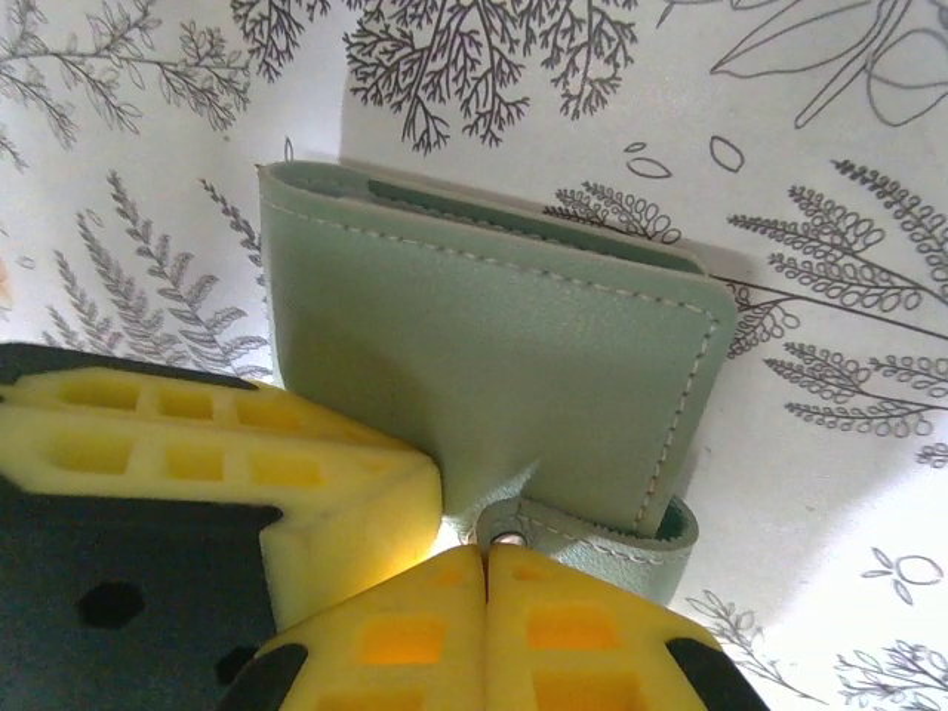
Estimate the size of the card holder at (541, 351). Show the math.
True size ≈ 7.3 cm
Edges: (272, 322), (693, 430)
Apparent size = √((693 − 272)² + (430 − 322)²) = 435 px
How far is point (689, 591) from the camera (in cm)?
11.0
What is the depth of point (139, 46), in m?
0.11
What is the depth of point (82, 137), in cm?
12.9
